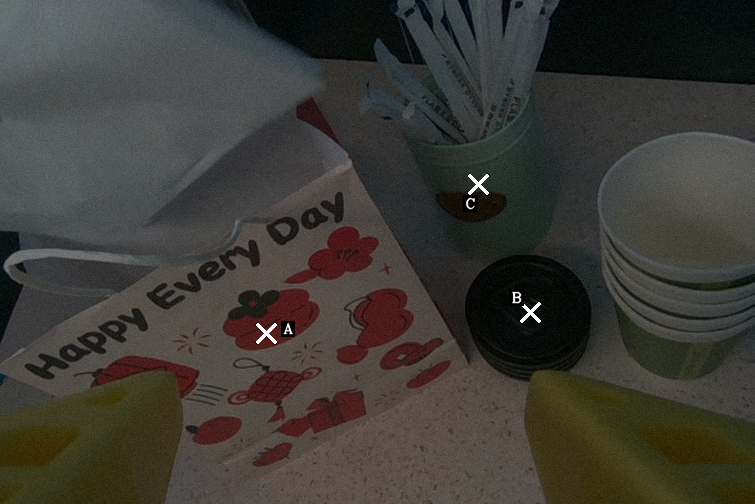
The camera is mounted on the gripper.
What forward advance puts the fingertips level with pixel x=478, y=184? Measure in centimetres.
30
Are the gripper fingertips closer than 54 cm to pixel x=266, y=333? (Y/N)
Y.
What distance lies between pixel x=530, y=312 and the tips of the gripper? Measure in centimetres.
33
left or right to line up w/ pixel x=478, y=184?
right
